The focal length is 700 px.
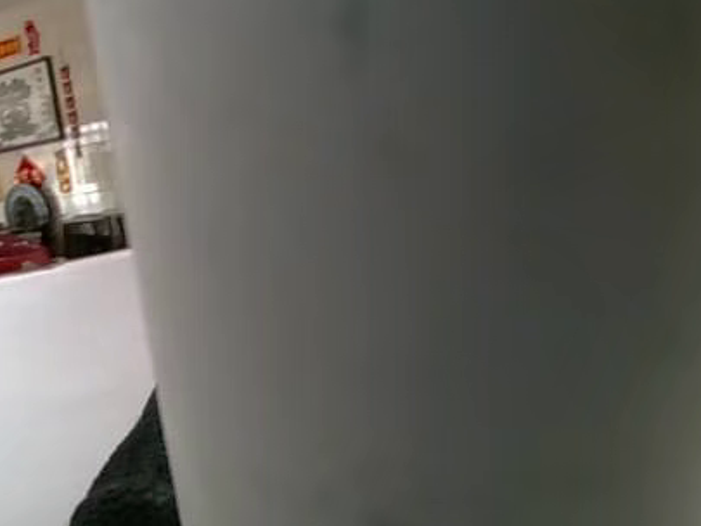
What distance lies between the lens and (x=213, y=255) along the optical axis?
56mm

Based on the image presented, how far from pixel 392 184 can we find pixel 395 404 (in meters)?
0.018

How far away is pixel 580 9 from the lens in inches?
1.88

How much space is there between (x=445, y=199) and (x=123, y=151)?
0.097 feet

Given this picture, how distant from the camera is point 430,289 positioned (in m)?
0.051

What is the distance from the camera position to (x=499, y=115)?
0.048 meters

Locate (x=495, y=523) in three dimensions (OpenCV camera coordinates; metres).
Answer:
(0.012, 0.022, 0.060)

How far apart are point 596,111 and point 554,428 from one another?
25 mm

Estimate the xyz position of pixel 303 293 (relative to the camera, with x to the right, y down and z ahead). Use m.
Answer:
(-0.004, 0.002, 0.053)

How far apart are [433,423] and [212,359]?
0.020 metres

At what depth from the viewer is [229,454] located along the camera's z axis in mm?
62

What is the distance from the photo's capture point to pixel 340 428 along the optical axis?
0.057 m

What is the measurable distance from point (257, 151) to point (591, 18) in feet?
0.081

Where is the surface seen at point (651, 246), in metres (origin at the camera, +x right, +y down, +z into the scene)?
(0.022, -0.001, 0.052)

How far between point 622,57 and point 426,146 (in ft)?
0.047

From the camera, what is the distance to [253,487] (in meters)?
0.062

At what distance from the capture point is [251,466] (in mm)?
61

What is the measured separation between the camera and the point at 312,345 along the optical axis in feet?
0.180
